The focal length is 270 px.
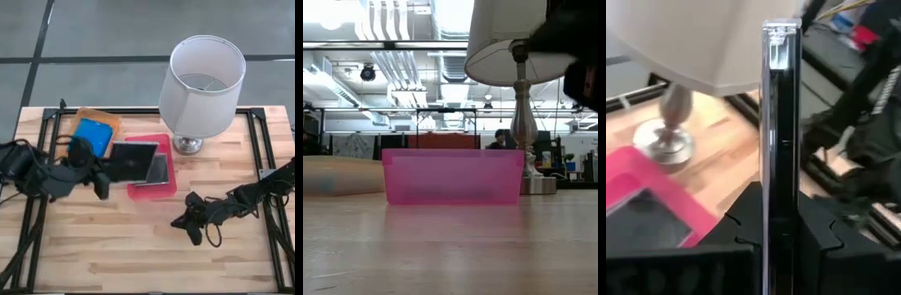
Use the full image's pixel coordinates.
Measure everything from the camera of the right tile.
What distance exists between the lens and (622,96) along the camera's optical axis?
61.4 cm

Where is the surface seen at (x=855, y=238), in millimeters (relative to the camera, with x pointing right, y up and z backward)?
(25, -22, -63)

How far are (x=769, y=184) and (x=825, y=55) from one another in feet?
3.282

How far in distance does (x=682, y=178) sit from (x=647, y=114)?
0.622ft

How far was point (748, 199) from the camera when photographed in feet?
0.289

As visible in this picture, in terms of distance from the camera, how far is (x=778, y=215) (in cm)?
7.7

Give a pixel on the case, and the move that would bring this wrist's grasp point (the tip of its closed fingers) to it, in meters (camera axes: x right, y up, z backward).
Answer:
[780,97], offset (-0.002, 0.034, 0.035)

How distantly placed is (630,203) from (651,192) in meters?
0.045

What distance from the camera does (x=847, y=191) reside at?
0.412 m

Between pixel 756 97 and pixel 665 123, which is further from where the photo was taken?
pixel 756 97

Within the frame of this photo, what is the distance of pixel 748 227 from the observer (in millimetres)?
69

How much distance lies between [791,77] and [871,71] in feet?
1.781

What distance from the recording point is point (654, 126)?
566 mm

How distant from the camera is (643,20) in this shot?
28.7 cm

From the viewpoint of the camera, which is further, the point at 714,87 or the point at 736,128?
the point at 736,128

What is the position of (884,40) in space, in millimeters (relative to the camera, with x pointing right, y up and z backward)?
(250, 203, -502)

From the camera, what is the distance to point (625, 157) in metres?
0.528

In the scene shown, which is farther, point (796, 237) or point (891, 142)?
point (891, 142)
